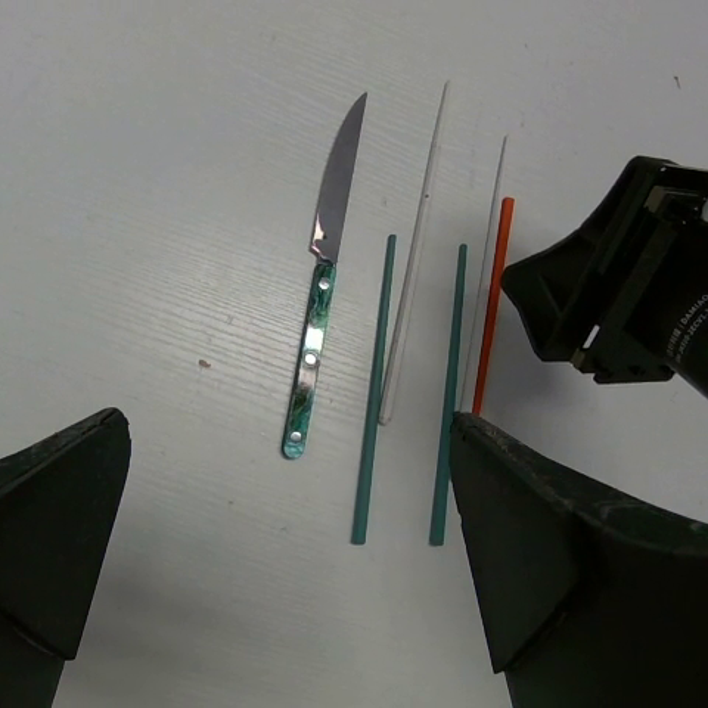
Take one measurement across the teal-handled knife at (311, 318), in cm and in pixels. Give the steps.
Physical span: about 21.8 cm
Endpoints: (288, 458), (347, 114)
Apparent span = sqrt((347 - 288)^2 + (458 - 114)^2) = 349 px
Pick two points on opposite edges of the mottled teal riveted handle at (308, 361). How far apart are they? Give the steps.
Physical span: about 11.8 cm
Endpoints: (291, 458), (327, 262)
Apparent span = sqrt((327 - 291)^2 + (458 - 262)^2) = 199 px
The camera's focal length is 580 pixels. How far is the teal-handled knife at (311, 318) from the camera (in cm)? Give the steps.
Distance from the camera = focal length * physical span / apparent span = 580 * 21.8 / 349 = 36.2 cm
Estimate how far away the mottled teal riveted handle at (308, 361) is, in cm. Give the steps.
Distance from the camera = focal length * physical span / apparent span = 580 * 11.8 / 199 = 34.4 cm
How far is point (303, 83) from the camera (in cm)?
36.4
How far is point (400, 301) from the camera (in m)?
0.358
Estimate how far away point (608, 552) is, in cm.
6.9
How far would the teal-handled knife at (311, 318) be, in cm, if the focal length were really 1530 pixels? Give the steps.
Distance from the camera = focal length * physical span / apparent span = 1530 * 21.8 / 349 = 95.6 cm
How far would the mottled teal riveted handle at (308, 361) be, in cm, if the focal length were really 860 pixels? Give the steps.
Distance from the camera = focal length * physical span / apparent span = 860 * 11.8 / 199 = 51.0 cm
